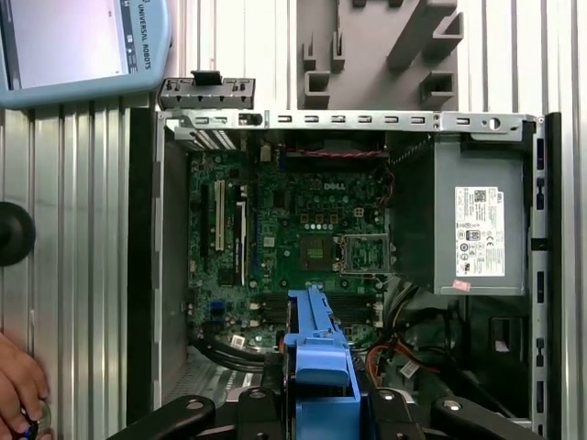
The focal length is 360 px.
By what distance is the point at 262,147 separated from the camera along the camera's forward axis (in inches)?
16.77

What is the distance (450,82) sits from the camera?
42.9 cm

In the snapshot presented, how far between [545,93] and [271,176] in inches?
14.71

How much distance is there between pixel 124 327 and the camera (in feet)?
1.535

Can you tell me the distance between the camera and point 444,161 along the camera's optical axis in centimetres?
31.3

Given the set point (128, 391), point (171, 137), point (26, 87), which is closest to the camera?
point (128, 391)

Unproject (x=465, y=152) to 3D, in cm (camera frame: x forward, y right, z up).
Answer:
(31.3, 14.9, 6.2)

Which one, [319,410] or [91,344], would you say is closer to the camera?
[319,410]

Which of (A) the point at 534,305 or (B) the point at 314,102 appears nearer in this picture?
(A) the point at 534,305

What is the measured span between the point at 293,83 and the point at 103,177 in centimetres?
27.5

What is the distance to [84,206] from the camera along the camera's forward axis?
18.47 inches

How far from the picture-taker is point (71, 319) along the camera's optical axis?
0.468 m

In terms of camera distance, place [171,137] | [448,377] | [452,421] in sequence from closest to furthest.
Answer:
1. [452,421]
2. [171,137]
3. [448,377]

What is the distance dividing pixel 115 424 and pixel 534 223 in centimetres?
53.4

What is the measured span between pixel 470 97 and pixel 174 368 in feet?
1.599

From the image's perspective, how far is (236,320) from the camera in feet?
1.469

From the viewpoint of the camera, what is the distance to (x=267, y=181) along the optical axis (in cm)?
45.3

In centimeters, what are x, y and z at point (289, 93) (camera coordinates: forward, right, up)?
(46.9, -0.6, 16.9)

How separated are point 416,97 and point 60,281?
0.521 m

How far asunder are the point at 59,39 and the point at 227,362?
44.1 cm

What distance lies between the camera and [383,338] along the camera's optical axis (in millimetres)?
434

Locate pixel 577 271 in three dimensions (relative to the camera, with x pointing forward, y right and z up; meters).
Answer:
(0.466, 0.369, -0.062)

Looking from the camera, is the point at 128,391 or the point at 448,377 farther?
the point at 448,377
